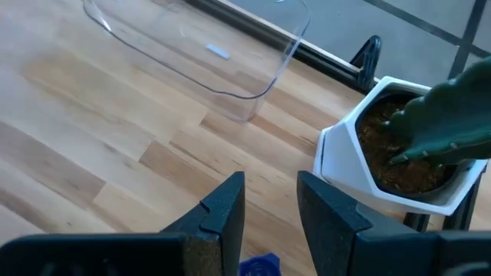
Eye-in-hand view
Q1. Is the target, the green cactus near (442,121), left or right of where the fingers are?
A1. Right.

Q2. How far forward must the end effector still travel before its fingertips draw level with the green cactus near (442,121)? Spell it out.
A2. Three inches.

